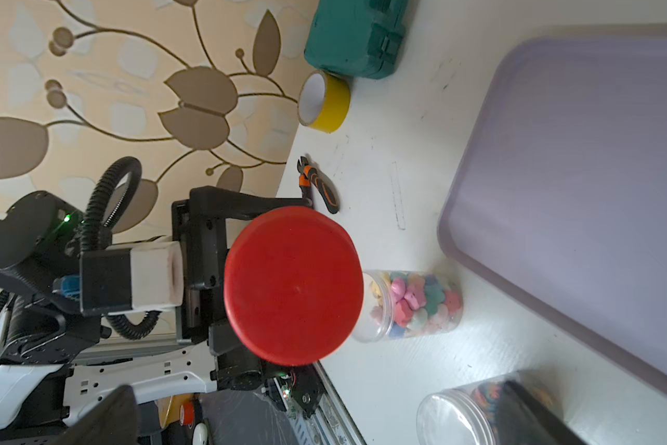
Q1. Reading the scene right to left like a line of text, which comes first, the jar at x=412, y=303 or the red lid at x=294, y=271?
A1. The jar.

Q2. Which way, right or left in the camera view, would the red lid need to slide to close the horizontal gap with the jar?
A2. Right.

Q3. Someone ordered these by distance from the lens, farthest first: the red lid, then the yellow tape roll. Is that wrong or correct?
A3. Wrong.

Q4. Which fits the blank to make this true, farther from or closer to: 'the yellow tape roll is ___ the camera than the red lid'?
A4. Farther from.

